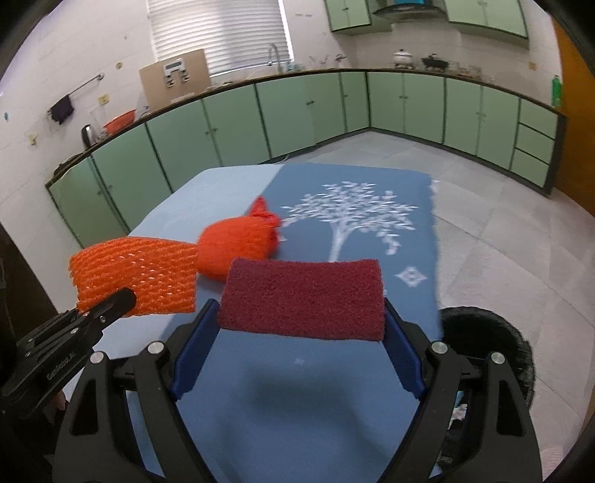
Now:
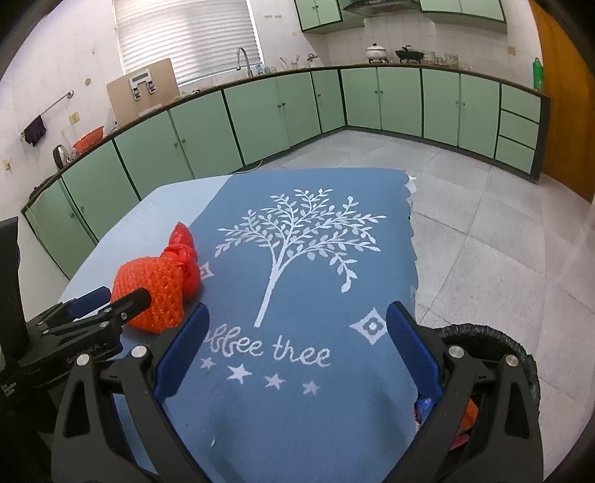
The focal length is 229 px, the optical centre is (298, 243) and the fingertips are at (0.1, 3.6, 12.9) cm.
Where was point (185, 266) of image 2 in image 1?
[272, 229]
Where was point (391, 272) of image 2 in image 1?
[423, 244]
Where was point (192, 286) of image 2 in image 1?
[273, 246]
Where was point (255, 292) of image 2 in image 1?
[322, 253]
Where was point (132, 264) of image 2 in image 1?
[225, 222]
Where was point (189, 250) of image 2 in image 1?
[275, 216]
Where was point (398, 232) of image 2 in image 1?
[427, 218]
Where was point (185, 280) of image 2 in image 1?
[271, 239]
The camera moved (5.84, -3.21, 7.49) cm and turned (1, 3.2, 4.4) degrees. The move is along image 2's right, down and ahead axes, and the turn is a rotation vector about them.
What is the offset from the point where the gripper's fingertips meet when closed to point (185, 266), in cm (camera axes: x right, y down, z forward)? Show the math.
In image 1: (272, 229)
Lens distortion: too large to triangulate
Depth ≈ 19.2 cm
Right of the camera ≈ -10.5 cm
Down from the camera ≈ 2.2 cm
From the fingertips = (right, down, depth) - fingertips = (-10.5, 2.2, 19.2) - (0.1, 3.6, 12.9) = (-10.6, -1.4, 6.3) cm
Would closing now pinch that exact spot? no
